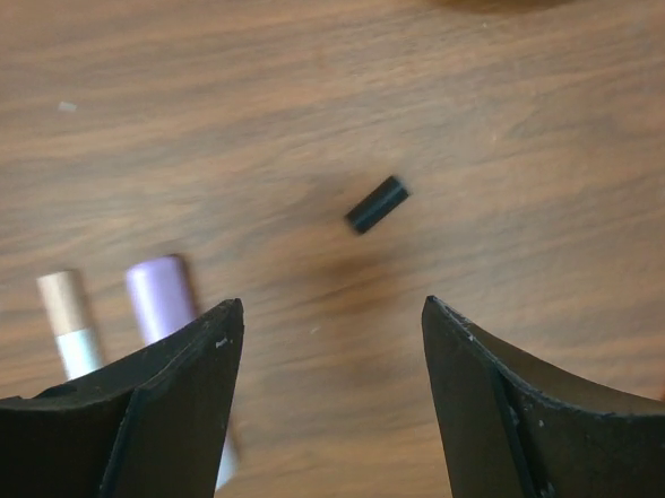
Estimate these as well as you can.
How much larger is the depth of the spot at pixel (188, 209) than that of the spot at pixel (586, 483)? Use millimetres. Approx. 159 millimeters
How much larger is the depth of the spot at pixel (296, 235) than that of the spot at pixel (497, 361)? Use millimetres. Approx. 125 millimeters
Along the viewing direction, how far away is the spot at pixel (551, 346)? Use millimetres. Approx. 218 millimeters
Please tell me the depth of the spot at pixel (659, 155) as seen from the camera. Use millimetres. Approx. 204 millimeters
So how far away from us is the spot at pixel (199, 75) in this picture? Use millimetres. Approx. 206 millimeters
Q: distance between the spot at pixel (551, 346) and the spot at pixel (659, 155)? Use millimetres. Approx. 103 millimeters
